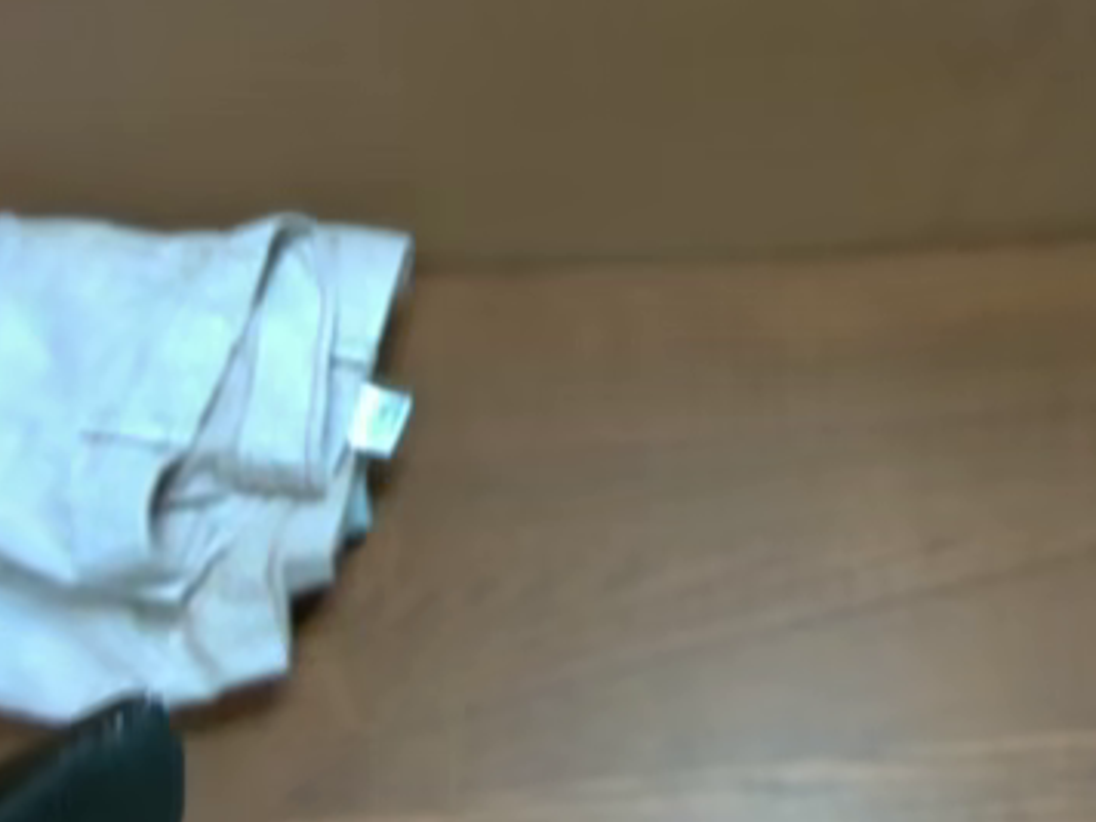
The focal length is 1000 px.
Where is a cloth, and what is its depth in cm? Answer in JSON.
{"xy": [50, 515], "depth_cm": 45.9}
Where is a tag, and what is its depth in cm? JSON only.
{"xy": [377, 423], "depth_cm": 54.8}
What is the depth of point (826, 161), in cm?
68.4
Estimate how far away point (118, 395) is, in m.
0.491
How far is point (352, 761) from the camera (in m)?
0.488
